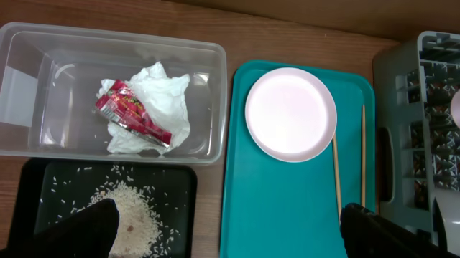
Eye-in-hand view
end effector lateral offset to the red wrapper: Left: 18.1 cm.
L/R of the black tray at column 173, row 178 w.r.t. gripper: Left.
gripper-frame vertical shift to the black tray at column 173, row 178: Down: 19.4 cm.
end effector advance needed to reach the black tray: 27.0 cm.
